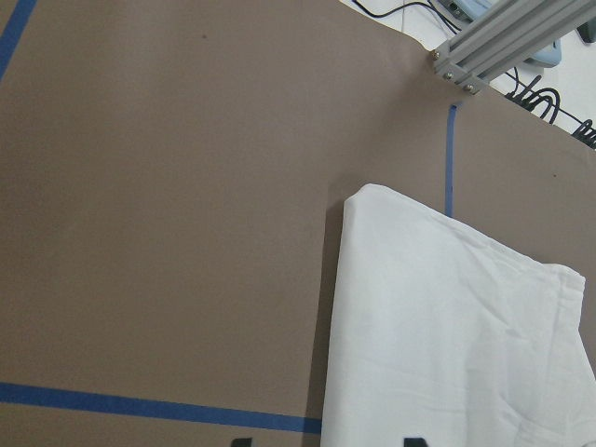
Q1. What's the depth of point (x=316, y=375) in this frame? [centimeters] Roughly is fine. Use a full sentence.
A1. Point (x=316, y=375) lies at roughly 33 cm from the camera.

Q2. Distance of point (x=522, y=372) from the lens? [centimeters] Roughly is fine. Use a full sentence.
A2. The depth of point (x=522, y=372) is 43 cm.

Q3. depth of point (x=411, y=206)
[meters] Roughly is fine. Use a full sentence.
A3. In this image, the depth of point (x=411, y=206) is roughly 0.41 m.

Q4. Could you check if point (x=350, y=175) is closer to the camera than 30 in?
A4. yes

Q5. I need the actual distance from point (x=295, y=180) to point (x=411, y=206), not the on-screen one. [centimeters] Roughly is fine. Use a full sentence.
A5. The straight-line distance between point (x=295, y=180) and point (x=411, y=206) is 12 cm.

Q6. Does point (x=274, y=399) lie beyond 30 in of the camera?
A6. no

